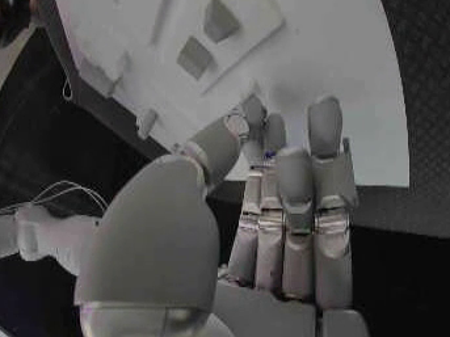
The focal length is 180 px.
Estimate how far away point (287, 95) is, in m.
0.13
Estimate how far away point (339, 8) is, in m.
0.06
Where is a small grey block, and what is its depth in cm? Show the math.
Pixel: (194, 57)
Opposite edges: (182, 47), (207, 67)
Size in pixels = sqrt((207 - 182)^2 + (67 - 47)^2) = 32 px
True size ≈ 2.1 cm
Depth = focal length * true size / size in pixels = 180 * 2.1 / 32 = 11.8 cm
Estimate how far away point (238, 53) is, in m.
0.11
